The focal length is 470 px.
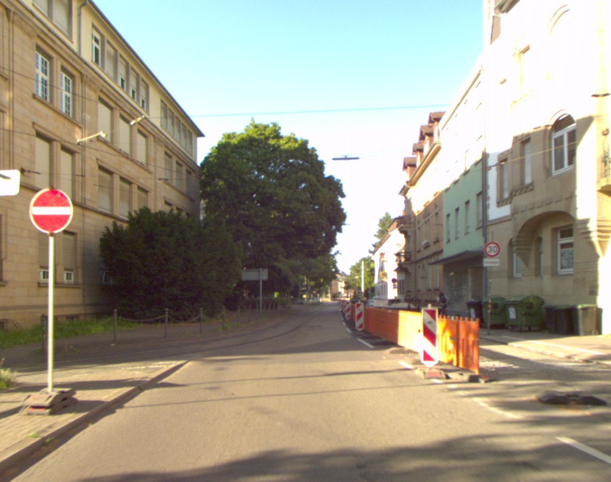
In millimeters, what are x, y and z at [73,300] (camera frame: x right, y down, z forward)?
(-11258, 2845, 21851)

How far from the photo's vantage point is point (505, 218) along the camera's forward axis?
22796 mm

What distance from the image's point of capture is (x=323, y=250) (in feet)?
131

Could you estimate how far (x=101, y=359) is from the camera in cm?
1226

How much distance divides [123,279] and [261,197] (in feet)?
56.2

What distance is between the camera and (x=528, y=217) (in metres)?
19.8

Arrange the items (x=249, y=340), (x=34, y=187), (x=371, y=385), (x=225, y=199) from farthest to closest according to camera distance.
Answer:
1. (x=225, y=199)
2. (x=34, y=187)
3. (x=249, y=340)
4. (x=371, y=385)

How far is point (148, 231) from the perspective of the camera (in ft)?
75.4

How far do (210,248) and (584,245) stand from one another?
54.7 ft

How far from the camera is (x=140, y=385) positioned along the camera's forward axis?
828 centimetres

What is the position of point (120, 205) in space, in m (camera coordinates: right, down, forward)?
(-11.02, -2.04, 27.51)

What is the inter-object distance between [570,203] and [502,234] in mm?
5629

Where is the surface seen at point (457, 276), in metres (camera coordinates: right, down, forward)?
(9.29, 2.33, 29.86)

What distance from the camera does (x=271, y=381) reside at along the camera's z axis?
10246 mm

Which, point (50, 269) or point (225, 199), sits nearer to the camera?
point (50, 269)

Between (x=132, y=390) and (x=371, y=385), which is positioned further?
(x=371, y=385)

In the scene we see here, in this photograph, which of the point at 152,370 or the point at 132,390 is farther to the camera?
the point at 152,370

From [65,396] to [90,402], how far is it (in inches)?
28.4

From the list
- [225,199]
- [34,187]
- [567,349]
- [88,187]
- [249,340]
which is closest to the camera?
[567,349]

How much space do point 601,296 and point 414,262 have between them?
28.3m

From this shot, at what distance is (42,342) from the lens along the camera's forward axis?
48.0ft

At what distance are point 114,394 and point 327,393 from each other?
3.79 m

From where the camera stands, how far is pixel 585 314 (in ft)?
56.2
